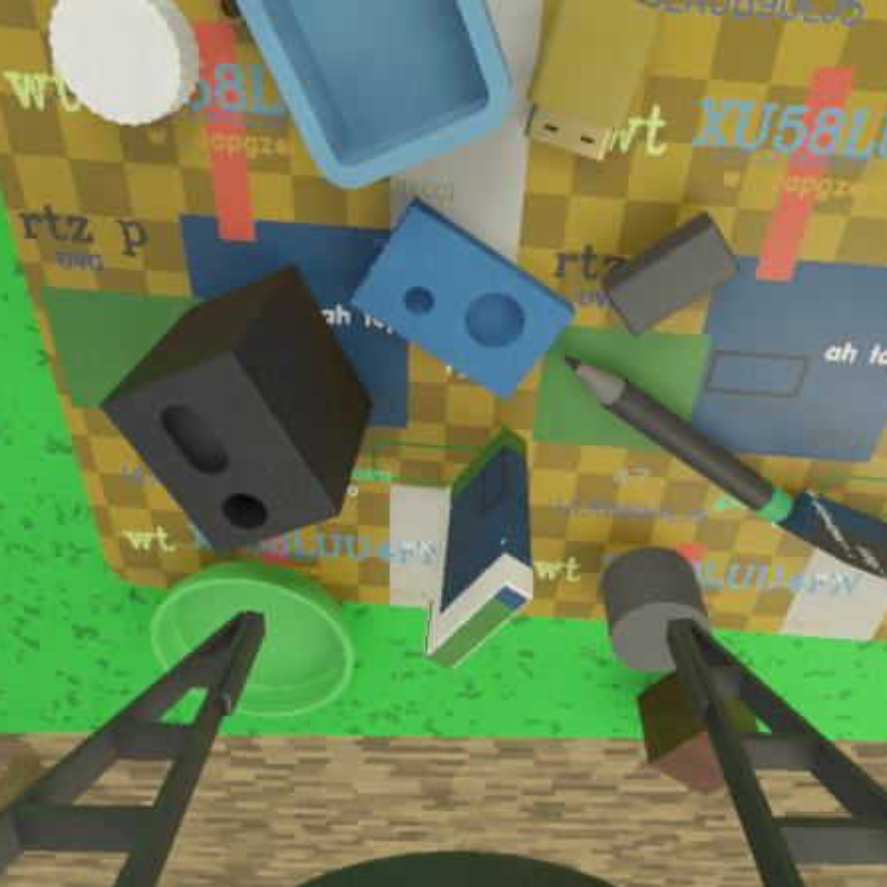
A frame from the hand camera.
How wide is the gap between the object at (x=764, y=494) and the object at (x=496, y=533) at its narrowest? Around 3.6 centimetres.
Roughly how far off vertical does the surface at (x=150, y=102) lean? Around 90°.
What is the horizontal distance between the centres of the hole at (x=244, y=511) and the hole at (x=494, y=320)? Around 9.0 centimetres.
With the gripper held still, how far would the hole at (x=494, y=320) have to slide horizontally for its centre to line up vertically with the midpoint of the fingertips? Around 0.5 centimetres.
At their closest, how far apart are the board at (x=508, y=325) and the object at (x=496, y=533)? Around 1.7 centimetres.
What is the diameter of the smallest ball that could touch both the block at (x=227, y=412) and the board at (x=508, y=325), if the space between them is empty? Around 1.5 centimetres.
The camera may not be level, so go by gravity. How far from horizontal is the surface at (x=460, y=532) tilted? Around 90°.
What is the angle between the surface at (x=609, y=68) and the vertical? Around 90°.
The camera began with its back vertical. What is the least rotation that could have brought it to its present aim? Around 57°.
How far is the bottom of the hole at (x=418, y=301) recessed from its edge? Around 0.7 centimetres.
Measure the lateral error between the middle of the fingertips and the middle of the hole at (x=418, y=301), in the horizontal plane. Around 2.6 centimetres.
